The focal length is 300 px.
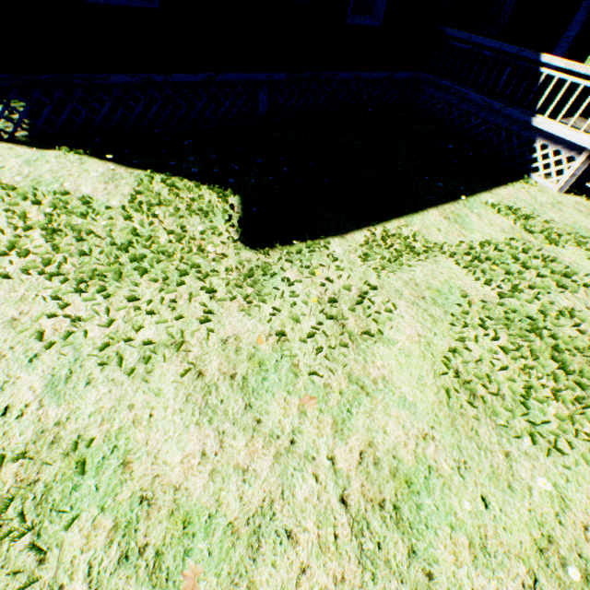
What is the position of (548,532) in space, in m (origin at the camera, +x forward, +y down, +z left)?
(2.19, 1.76, -1.88)

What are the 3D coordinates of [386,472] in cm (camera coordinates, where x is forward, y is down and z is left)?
(229, 138, -71)

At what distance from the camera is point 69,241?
3475mm

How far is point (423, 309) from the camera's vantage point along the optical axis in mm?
3553

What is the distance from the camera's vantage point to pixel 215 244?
371 centimetres

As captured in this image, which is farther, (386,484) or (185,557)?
(386,484)

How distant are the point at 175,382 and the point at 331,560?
1.72 m

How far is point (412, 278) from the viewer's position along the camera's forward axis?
404 centimetres

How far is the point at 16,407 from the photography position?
2.29 meters

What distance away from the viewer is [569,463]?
2.51m

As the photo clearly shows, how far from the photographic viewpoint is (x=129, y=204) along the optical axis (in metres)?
3.92

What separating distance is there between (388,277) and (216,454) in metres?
3.01

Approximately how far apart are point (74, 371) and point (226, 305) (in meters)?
1.43

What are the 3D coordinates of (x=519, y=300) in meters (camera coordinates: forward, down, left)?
(3.65, 0.07, -2.78)

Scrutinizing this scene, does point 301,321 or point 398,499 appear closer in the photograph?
point 398,499

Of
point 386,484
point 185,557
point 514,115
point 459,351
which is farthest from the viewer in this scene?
point 514,115

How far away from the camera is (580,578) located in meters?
2.04

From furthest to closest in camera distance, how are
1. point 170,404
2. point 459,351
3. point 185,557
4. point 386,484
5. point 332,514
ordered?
point 459,351 → point 170,404 → point 386,484 → point 332,514 → point 185,557

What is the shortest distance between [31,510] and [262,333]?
2.02 meters

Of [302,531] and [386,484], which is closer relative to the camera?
[302,531]

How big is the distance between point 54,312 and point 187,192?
8.44 ft

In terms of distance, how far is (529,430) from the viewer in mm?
2584

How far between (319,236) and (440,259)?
185 centimetres
